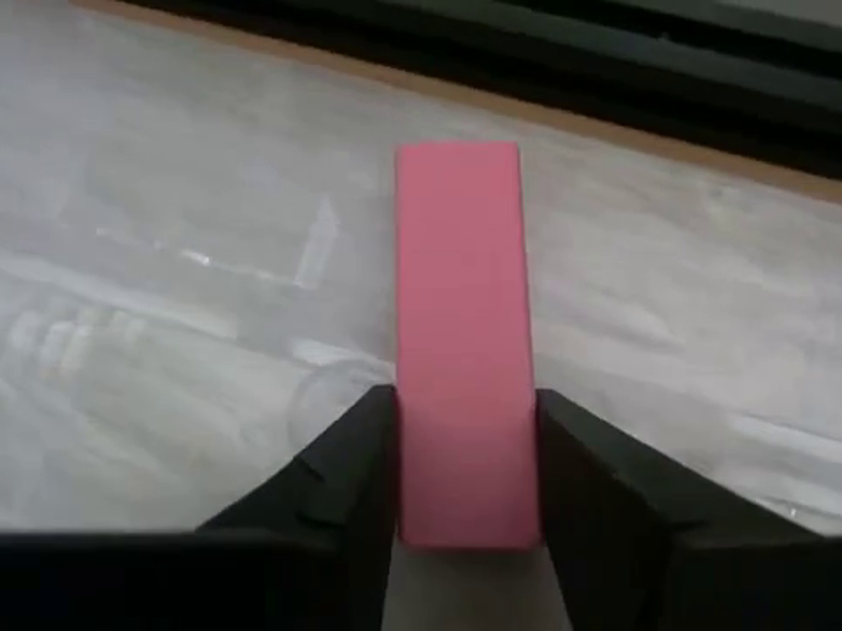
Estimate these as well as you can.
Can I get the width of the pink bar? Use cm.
2.3
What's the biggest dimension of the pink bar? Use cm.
7.3
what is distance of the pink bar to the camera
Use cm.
10.1
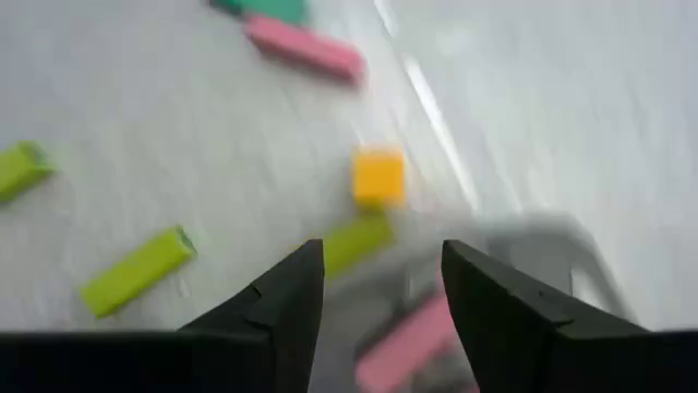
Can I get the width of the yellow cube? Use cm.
3.2
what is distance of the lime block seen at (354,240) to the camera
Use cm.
23.1
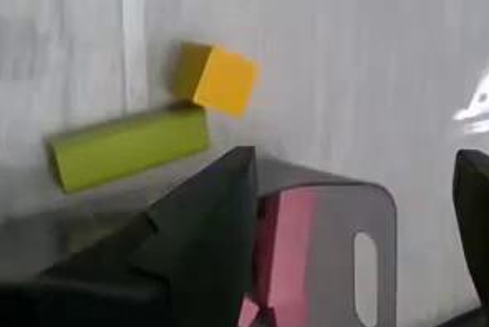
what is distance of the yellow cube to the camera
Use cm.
27.3
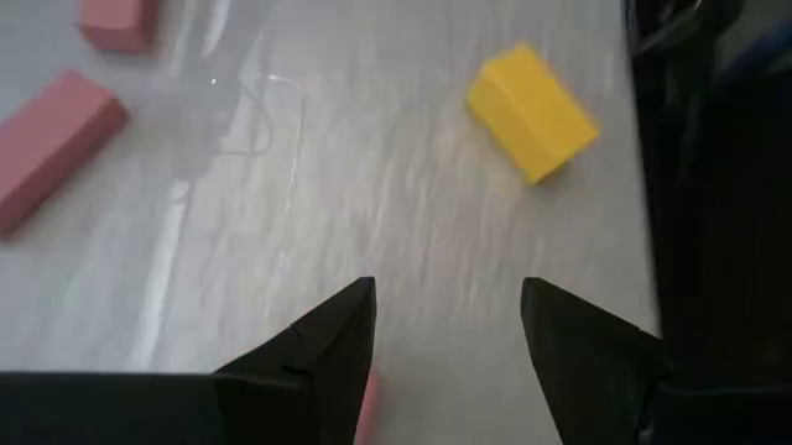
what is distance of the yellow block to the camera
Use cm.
18.9
